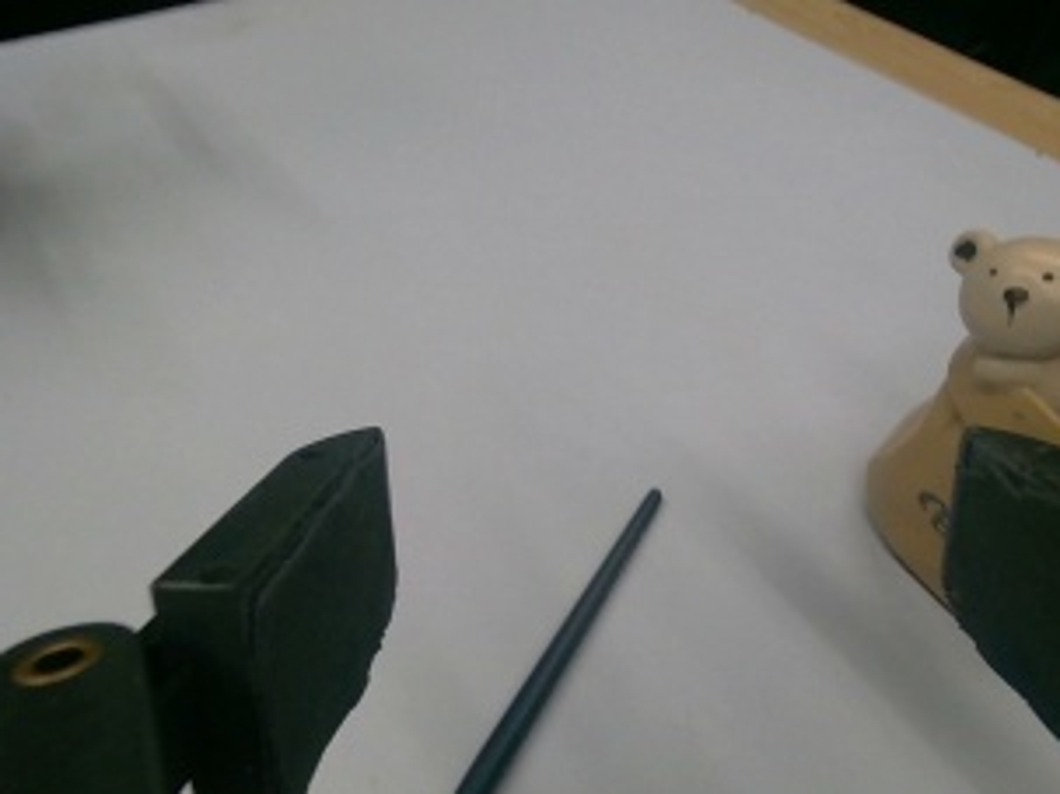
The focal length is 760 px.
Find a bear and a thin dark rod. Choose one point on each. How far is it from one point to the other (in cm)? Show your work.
Bear: at (1040, 281), depth ~ 14.8 cm
Thin dark rod: at (502, 746), depth ~ 18.4 cm
Gap in the image plane ~ 15.3 cm
Depth gap = 18.4 - 14.8 = 3.6 cm
Total distance = sqrt(gap in the image plane**2 + depth gap**2) = sqrt(15.3**2 + 3.6**2) = 15.7 cm
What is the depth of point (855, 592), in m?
0.214
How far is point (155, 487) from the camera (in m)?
0.234
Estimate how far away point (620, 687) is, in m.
0.196
